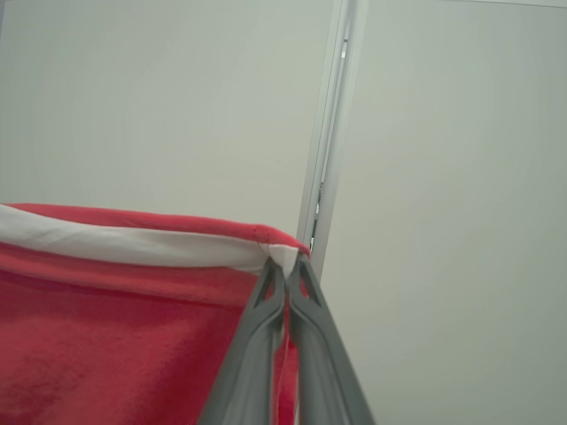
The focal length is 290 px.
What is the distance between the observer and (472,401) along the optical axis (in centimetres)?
58.8

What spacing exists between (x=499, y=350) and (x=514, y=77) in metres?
0.568

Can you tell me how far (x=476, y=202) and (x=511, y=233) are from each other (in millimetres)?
94

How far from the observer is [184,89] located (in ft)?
2.469

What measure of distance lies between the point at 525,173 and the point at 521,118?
0.373ft

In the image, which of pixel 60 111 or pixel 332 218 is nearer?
pixel 332 218

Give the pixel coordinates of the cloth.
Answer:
(82, 319)

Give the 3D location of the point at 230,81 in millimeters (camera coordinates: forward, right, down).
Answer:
(732, -130, -317)

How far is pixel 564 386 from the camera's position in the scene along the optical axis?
0.553 meters

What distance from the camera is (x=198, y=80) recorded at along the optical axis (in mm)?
747

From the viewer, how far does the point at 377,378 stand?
2.077 ft

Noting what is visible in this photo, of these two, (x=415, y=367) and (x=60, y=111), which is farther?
(x=60, y=111)

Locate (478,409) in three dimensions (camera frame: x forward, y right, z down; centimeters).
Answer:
(58.5, 42.3, 42.5)

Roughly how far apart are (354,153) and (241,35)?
1.306 feet

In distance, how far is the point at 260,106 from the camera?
71.4 centimetres

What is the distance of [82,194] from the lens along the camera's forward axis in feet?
2.595

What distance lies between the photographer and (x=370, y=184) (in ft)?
2.166

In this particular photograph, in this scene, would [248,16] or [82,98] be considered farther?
[82,98]
